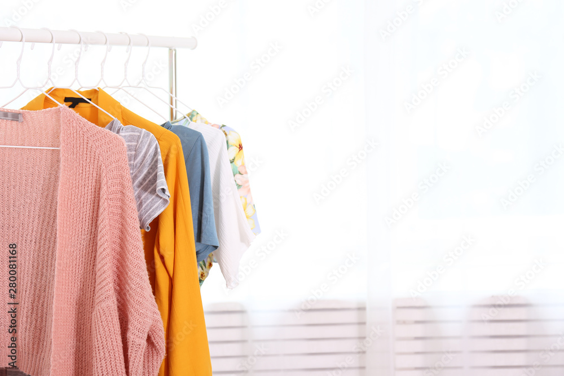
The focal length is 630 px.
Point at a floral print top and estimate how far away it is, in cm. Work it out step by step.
Position in the image: (237, 176)
Edges: (203, 282), (225, 125)
Span in pixels = √((225 - 203)² + (282 - 125)²) = 159 px
Actual span ≈ 44.4 cm
Depth = focal length × actual span / span in pixels = 630 × 44.4 / 159 = 175.9 cm
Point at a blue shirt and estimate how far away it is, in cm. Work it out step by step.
Position in the image: (198, 189)
Edges: (188, 128), (207, 256)
Span in pixels = √((207 - 188)² + (256 - 128)²) = 129 px
Actual span ≈ 32.5 cm
Depth = focal length × actual span / span in pixels = 630 × 32.5 / 129 = 158.7 cm
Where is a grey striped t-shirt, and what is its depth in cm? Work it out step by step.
Position in the image: (144, 171)
Edges: (132, 125), (149, 229)
Span in pixels = √((149 - 132)² + (229 - 125)²) = 105 px
Actual span ≈ 24.4 cm
Depth = focal length × actual span / span in pixels = 630 × 24.4 / 105 = 146.4 cm
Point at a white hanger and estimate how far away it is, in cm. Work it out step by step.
Position in the image: (76, 76)
Edges: (45, 28), (114, 119)
Span in pixels = √((114 - 45)² + (119 - 28)²) = 114 px
Actual span ≈ 27.4 cm
Depth = focal length × actual span / span in pixels = 630 × 27.4 / 114 = 151.4 cm
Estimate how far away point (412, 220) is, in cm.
229.2
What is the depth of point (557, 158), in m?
2.290
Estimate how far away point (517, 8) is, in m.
2.259
